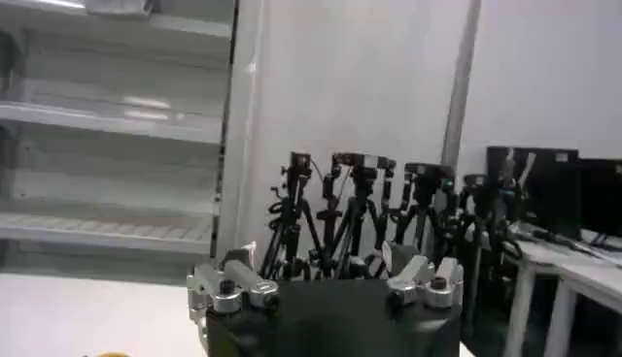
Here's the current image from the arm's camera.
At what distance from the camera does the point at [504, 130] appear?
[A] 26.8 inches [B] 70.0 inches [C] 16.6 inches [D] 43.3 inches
[B]
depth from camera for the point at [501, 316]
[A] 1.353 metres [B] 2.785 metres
[A]
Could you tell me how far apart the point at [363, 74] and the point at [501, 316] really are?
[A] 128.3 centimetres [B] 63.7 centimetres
[A]
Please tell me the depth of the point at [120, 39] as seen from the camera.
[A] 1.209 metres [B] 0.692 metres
[A]
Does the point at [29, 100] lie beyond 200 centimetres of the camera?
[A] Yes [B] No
[B]
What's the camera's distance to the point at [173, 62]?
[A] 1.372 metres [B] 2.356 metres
[A]
